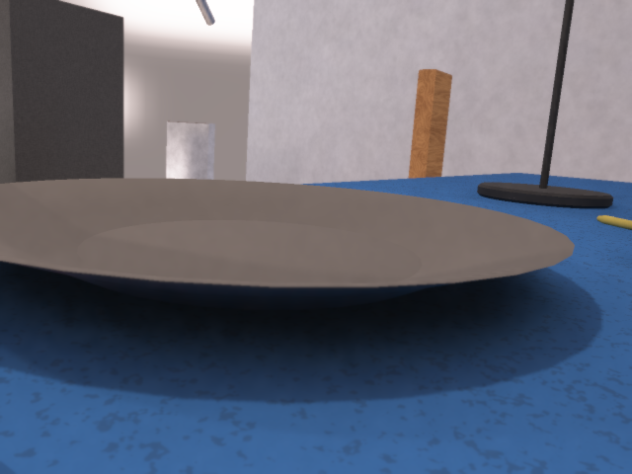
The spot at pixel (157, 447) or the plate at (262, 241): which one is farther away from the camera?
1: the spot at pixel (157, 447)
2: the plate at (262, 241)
2
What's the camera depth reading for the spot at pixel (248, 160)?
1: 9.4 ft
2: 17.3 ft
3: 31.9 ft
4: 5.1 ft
2
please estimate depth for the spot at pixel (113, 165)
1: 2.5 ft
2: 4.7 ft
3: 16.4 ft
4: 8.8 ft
4
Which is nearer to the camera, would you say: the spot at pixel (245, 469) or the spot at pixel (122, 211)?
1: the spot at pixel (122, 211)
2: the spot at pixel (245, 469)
2
